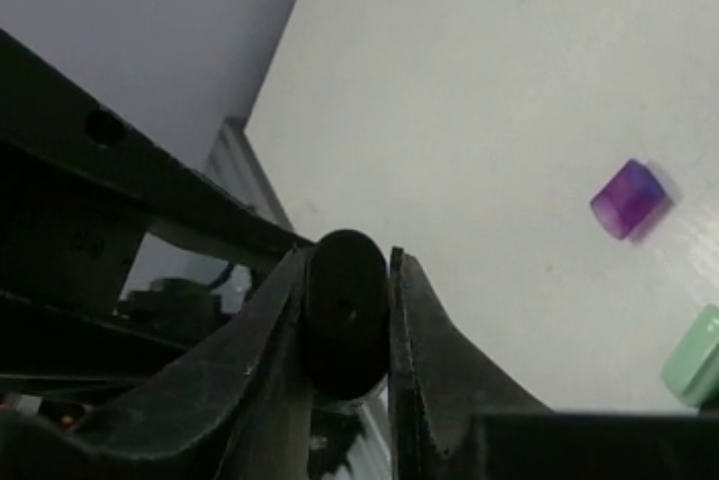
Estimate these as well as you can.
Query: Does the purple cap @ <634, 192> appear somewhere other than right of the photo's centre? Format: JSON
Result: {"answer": "no"}
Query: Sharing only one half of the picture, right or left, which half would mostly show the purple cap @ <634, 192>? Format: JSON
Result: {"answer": "right"}
